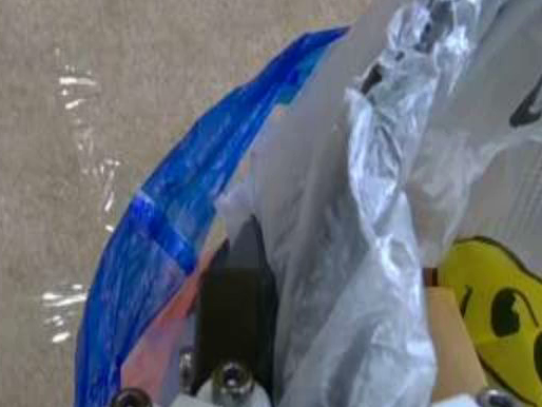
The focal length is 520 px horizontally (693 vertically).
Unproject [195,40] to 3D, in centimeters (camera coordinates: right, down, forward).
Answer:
(-8.9, -14.1, 60.9)

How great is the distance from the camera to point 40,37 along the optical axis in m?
0.499

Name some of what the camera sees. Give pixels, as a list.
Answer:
- clear plastic bag (368, 227)

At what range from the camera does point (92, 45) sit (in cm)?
52.9

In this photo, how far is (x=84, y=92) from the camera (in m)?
0.504

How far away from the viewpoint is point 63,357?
0.403m

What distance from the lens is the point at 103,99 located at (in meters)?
0.513

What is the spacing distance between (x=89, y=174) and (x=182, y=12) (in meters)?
0.215

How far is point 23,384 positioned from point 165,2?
14.37 inches

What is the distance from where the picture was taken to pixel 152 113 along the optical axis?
1.766ft

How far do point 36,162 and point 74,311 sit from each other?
0.361 ft

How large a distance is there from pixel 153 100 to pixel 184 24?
102mm

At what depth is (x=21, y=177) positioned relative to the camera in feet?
1.441

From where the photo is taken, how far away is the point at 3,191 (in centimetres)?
42.6

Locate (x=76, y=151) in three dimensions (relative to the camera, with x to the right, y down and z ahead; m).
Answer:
(-0.183, -0.037, 0.476)
